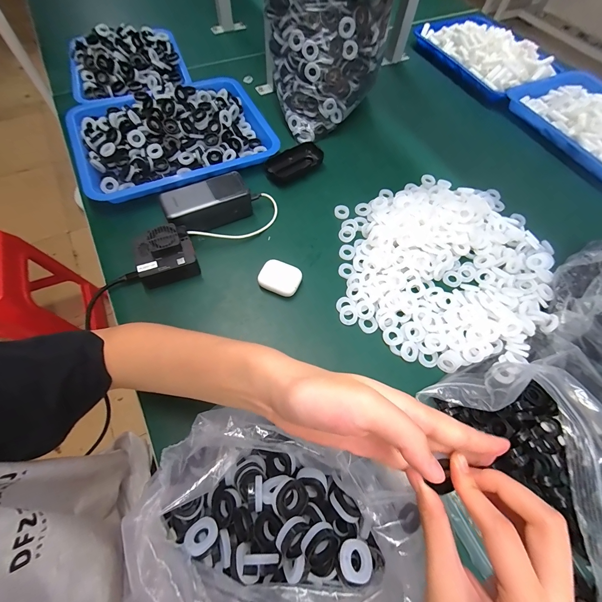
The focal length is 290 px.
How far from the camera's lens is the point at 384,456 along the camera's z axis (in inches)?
8.04

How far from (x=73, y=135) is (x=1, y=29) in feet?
2.20

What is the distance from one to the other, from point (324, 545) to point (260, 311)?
0.26m

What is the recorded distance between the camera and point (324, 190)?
0.53 metres

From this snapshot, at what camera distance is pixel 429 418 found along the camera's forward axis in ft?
0.56

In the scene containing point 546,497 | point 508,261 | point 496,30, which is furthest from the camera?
point 496,30

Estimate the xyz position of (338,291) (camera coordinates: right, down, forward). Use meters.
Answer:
(0.055, -0.014, 0.426)

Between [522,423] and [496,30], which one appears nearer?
[522,423]

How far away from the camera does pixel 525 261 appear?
46.9cm

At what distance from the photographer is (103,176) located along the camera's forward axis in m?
0.47

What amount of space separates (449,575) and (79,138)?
0.72 m

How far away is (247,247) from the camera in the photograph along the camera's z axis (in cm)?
45.5

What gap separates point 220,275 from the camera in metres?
0.42

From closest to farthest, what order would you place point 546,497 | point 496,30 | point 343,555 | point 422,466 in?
point 422,466 < point 343,555 < point 546,497 < point 496,30

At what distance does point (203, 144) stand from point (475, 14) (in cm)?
90.5

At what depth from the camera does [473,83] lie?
695mm

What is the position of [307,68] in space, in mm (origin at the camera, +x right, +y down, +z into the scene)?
(11, -398, 501)

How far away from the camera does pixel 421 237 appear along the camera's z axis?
1.464 ft

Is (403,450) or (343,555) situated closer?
(403,450)

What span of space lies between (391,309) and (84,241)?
145.2 centimetres

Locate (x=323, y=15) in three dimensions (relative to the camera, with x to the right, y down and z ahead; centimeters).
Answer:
(3.5, -44.6, 45.8)

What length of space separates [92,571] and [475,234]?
612mm

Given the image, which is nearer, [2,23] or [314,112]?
[314,112]
